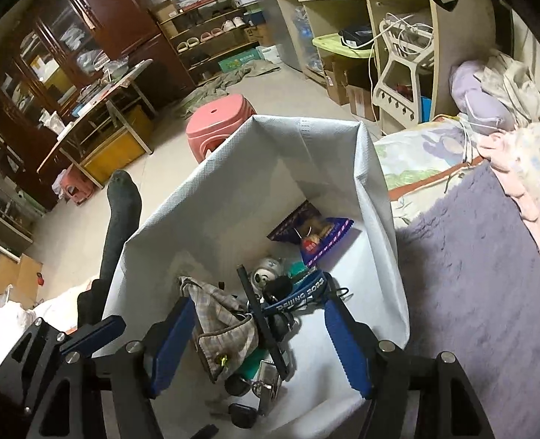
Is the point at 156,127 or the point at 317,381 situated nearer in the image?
the point at 317,381

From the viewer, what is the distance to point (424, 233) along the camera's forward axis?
0.805 feet

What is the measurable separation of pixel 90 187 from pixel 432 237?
6.663ft

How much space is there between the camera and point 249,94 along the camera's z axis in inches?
54.56

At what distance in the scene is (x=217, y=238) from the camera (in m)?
0.26

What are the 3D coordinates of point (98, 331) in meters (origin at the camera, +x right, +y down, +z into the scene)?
(-0.107, 0.067, 0.100)

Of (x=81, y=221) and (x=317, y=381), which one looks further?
(x=81, y=221)

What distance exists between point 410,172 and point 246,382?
1.207 ft

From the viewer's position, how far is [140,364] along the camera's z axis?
2.45 inches

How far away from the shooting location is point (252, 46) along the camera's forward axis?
1626 millimetres

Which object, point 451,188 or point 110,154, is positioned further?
point 110,154

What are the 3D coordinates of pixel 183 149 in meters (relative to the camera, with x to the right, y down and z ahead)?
(-0.499, -0.422, 1.239)

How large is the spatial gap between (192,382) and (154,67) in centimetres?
207.6

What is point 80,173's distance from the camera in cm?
131.3

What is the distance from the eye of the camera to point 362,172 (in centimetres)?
12.5

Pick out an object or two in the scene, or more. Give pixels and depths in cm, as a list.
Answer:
- matt grey woven-fabric bin (227,191): 23.3 cm
- plaid pouch (223,325): 22.2 cm
- black pen (261,314): 22.6 cm
- blue lanyard (302,292): 23.8 cm
- snack packet (316,232): 27.4 cm

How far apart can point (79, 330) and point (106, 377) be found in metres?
0.07

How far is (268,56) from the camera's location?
155.2 cm
